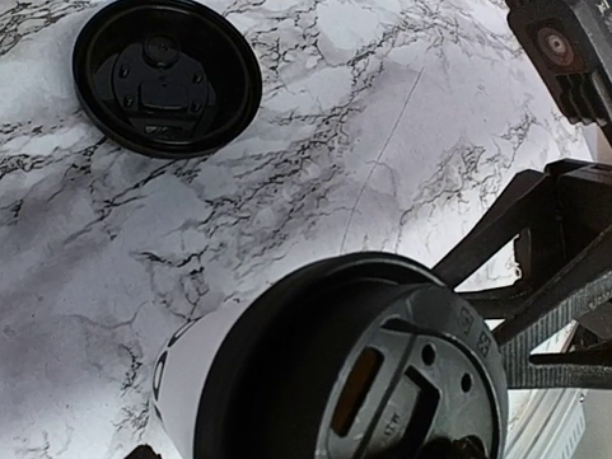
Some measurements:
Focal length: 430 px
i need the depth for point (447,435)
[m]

Estimated at 0.087 m.

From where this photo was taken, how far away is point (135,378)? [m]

Roughly 0.164 m.

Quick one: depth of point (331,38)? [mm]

Somewhere near 267 mm.

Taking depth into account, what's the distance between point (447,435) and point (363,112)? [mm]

It comes to 218 mm.

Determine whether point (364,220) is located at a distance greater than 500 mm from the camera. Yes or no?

No.

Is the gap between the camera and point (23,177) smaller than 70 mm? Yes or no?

No.

